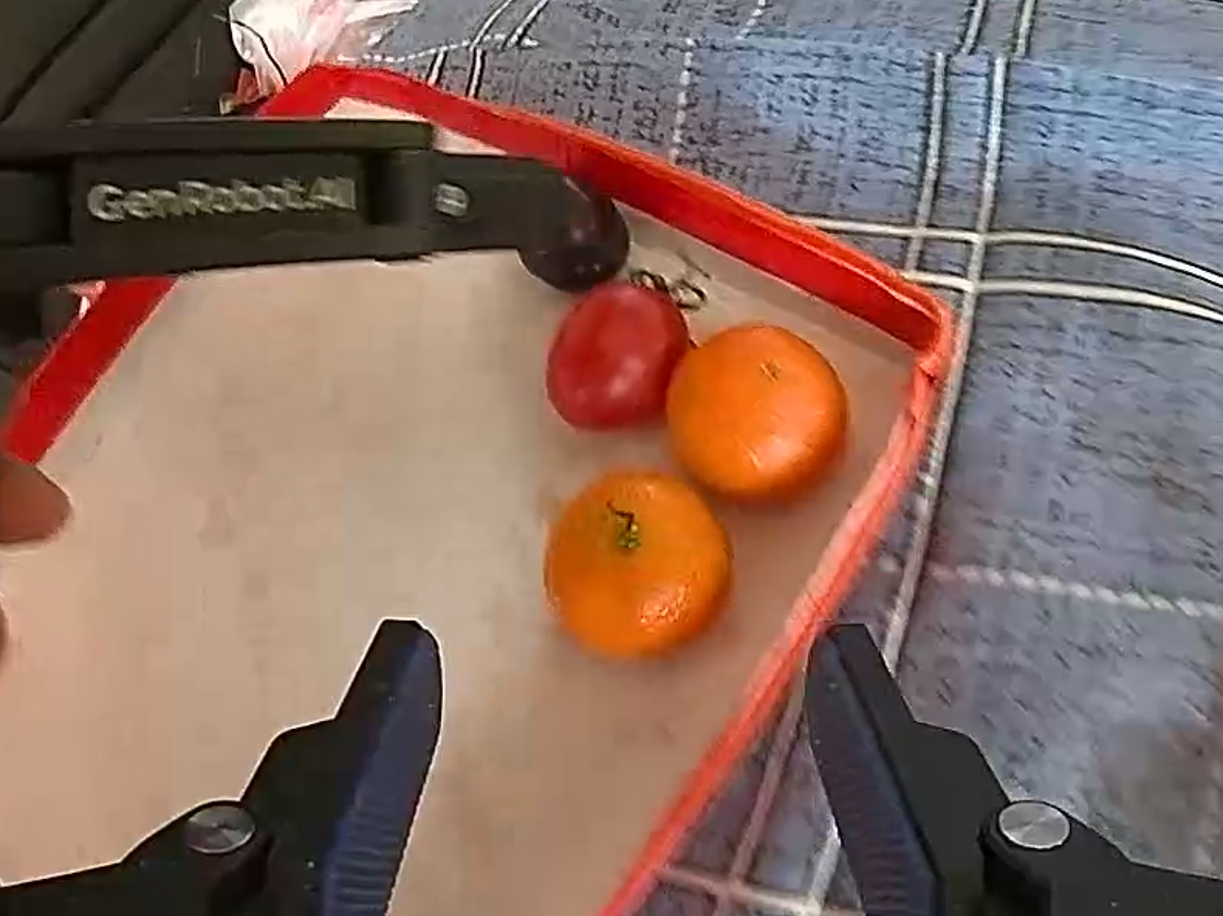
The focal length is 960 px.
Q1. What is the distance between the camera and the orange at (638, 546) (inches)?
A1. 6.6 inches.

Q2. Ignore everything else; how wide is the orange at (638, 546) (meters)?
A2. It's about 0.034 meters across.

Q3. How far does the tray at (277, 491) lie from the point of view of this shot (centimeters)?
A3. Depth: 22.7 centimeters.

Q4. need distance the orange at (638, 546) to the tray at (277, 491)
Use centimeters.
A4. Just about 10.6 centimeters.

